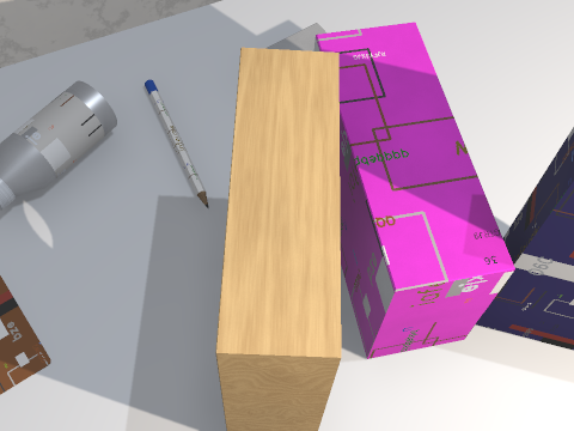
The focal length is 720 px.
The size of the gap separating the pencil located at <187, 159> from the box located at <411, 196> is 9.3 cm.
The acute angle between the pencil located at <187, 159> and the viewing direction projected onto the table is 29°.
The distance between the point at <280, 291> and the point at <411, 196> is 13.7 cm.
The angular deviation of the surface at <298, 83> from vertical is 90°.
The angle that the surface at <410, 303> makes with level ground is 90°.
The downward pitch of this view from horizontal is 60°.
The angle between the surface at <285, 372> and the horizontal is 90°.
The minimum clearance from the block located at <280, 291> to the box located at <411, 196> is 0.7 cm.
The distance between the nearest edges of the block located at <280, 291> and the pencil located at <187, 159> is 2.8 cm.
